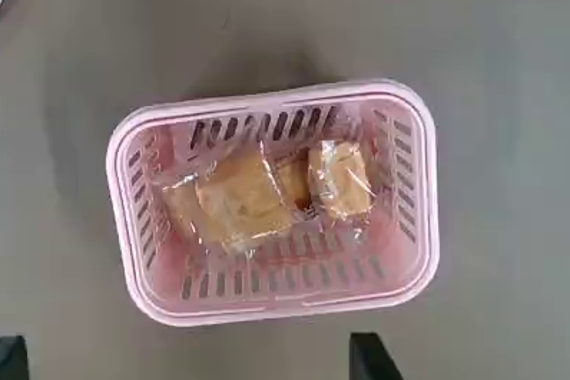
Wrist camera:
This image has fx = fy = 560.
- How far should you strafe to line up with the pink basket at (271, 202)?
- right: 2.0 inches
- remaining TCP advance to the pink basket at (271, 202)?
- ~13.4 inches
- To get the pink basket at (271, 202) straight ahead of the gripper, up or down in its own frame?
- down
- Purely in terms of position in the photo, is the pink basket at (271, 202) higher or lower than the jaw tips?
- higher
